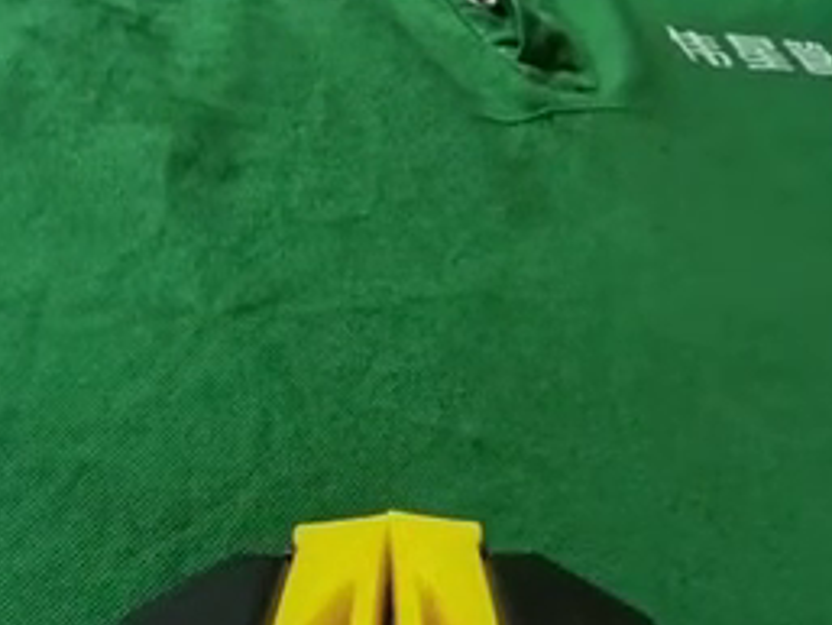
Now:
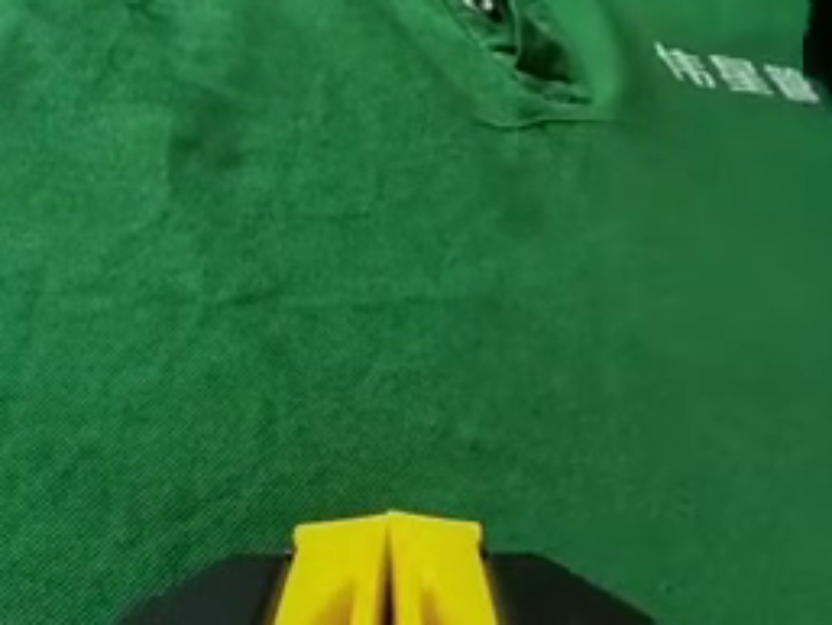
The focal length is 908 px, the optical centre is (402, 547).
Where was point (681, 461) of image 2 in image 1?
[695, 449]
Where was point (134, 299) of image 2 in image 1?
[133, 314]
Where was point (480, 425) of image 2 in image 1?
[483, 422]
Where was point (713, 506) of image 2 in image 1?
[729, 493]
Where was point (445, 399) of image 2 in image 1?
[446, 397]
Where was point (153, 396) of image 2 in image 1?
[153, 408]
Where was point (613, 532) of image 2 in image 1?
[622, 524]
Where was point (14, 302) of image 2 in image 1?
[17, 324]
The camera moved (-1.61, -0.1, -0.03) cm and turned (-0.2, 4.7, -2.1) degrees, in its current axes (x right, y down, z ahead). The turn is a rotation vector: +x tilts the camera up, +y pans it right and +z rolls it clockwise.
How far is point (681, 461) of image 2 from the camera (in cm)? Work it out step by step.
Match in image 1: (695, 449)
Lens distortion: too large to triangulate
Depth ≈ 23.7 cm
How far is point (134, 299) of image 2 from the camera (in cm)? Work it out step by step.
Match in image 1: (133, 314)
Lens distortion: too large to triangulate
Depth ≈ 19.9 cm
